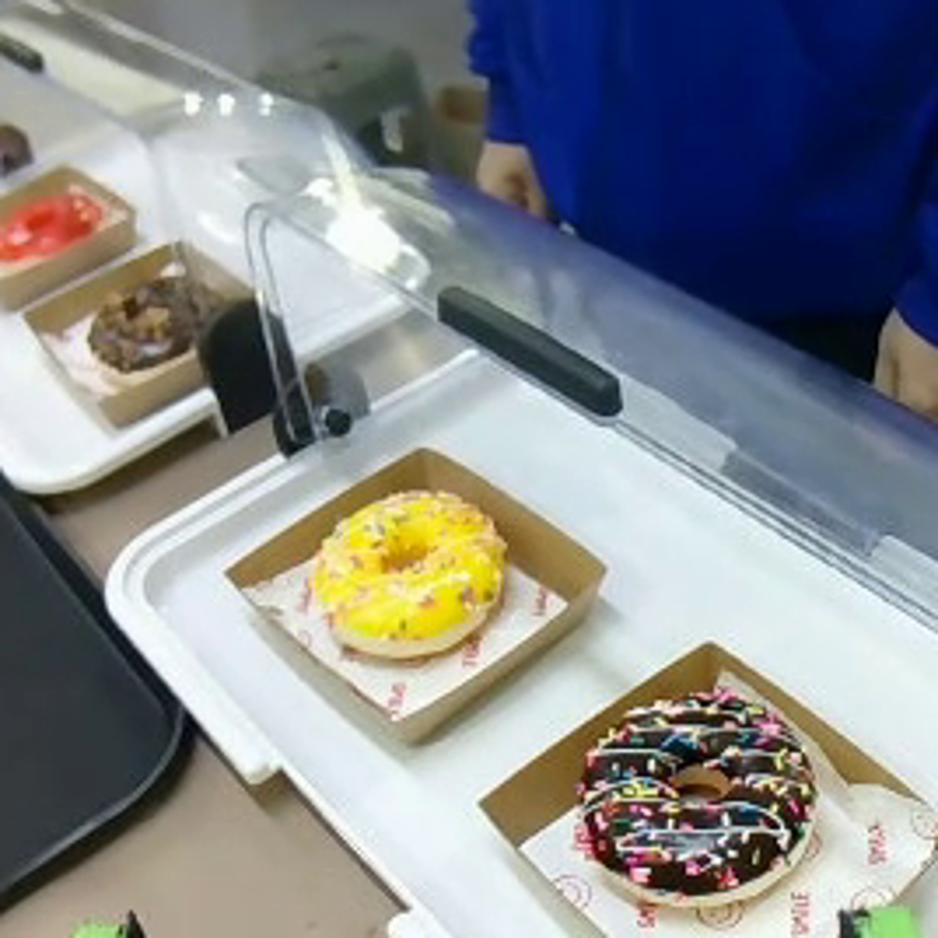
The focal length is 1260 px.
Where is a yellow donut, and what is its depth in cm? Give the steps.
Pixel: (407, 579)
Opposite edges: (313, 575), (502, 575)
Apparent size = 502 − 313 = 189 px
Physical size ≈ 9.2 cm
Distance from the camera = focal length × physical size ÷ apparent size = 1260 × 9.2 ÷ 189 = 61.3 cm
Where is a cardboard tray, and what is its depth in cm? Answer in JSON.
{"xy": [540, 544], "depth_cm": 60.1}
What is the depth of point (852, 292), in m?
0.762
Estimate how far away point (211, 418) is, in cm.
75.2
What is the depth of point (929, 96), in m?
0.644
